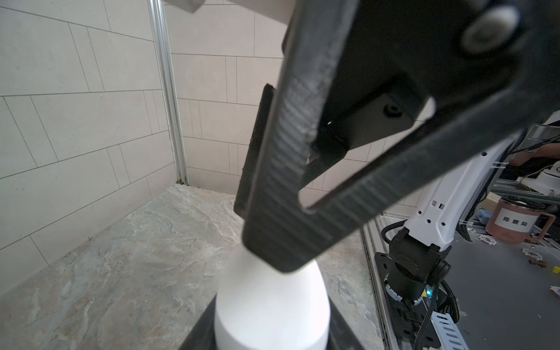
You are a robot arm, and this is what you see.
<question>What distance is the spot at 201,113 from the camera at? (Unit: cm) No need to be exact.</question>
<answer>Roughly 73 centimetres.</answer>
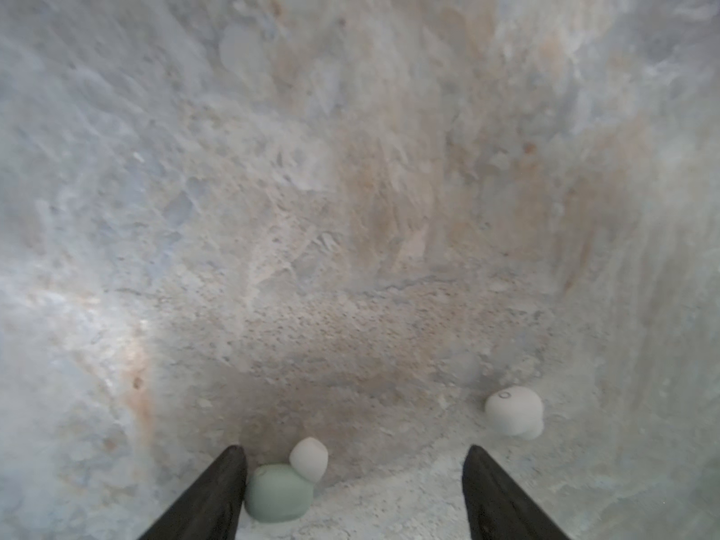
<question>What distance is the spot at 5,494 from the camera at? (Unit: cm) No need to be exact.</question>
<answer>Roughly 7 centimetres.</answer>
